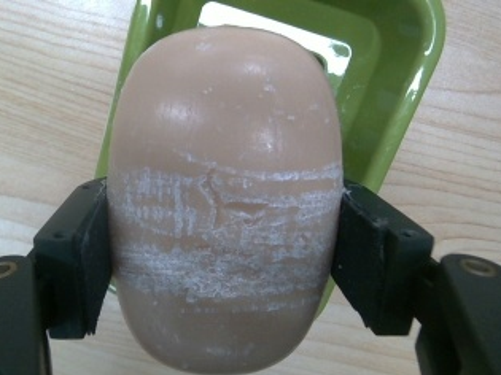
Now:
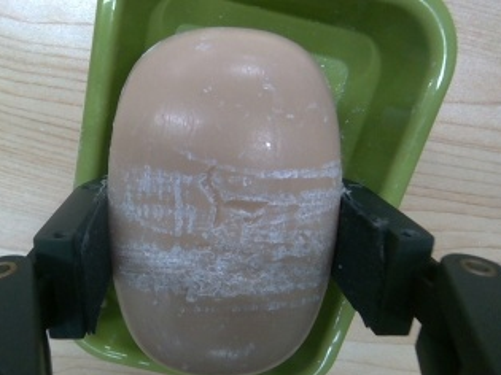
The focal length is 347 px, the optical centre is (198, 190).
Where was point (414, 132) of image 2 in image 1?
[405, 105]
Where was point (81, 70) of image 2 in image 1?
[115, 38]
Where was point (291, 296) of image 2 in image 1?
moved
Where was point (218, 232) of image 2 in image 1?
moved
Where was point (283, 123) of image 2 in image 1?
moved
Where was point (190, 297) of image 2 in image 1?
moved
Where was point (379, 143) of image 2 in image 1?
[375, 117]
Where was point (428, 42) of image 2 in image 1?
[422, 26]
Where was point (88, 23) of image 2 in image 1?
out of view
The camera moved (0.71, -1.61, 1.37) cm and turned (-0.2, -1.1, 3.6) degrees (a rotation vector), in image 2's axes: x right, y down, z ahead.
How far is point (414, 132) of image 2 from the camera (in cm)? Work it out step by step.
Match in image 1: (405, 105)
Lens distortion: small
Without the rotation = (405, 105) rotated by (0.2, 1.1, -3.6) degrees = (408, 90)
Disparity in y = 90 - 132 = -42 px
Pixels from centre = 90 - 190 = -100 px
Depth = (focal length * move down - pixels from centre * move ahead) / disparity = (347 * (-1.61) - (-100) * 1.37) / (-42) = (-558.67 - (-137)) / (-42) = -421.67 / (-42) = 10.0 cm
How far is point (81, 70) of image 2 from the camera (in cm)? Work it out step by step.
Match in image 1: (115, 38)
Lens distortion: small
Without the rotation = (115, 38) rotated by (0.2, 1.1, -3.6) degrees = (113, 43)
Disparity in x = 113 - 81 = 32 px
Pixels from centre = 113 - 198 = -85 px
Depth = (focal length * move right - pixels from centre * move ahead) / disparity = (347 * 0.71 - (-85) * 1.37) / 32 = (246.37 - (-116.45)) / 32 = 362.82 / 32 = 11.3 cm
